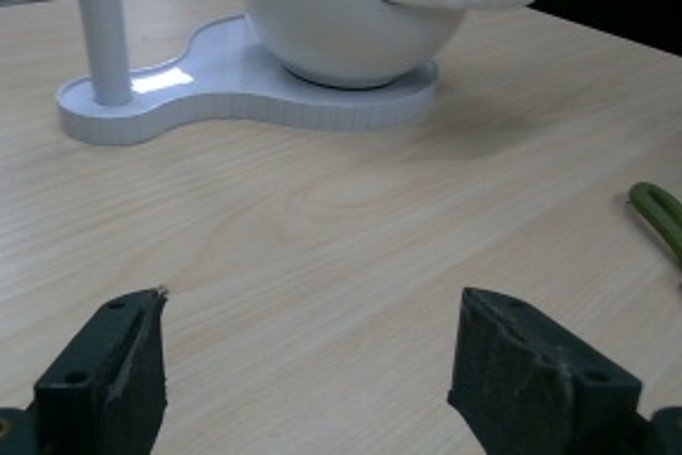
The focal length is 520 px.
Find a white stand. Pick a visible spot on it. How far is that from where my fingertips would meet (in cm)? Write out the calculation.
Where the fingertips would meet: pixel (312, 322), depth ≈ 11.4 cm
White stand: pixel (228, 82), depth ≈ 29.8 cm
Forward = object depth − fingertip depth = 29.8 − 11.4 = 18.4 cm
Right of the fingertips ≈ -3.2 cm
Down from the fingertips ≈ -12.5 cm
Straight-line distance = √(forward² + right² + down²) = √(18.4² + (-3.2)² + (-12.5)²) = 22.5 cm
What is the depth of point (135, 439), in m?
0.080
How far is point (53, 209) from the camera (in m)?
0.226
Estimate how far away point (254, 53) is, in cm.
33.4
